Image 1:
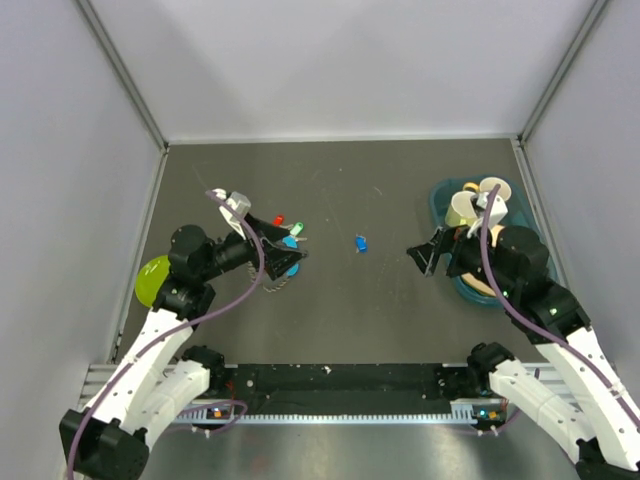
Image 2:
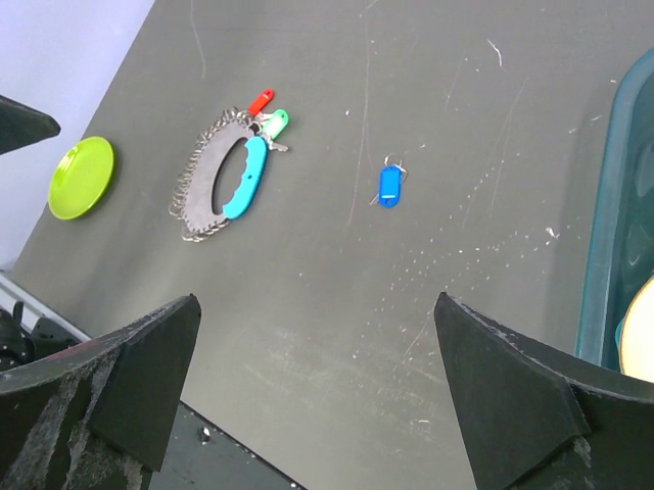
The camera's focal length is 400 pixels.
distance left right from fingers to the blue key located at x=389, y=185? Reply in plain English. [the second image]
Roughly 7.3 cm to the right for the blue key located at x=389, y=185.

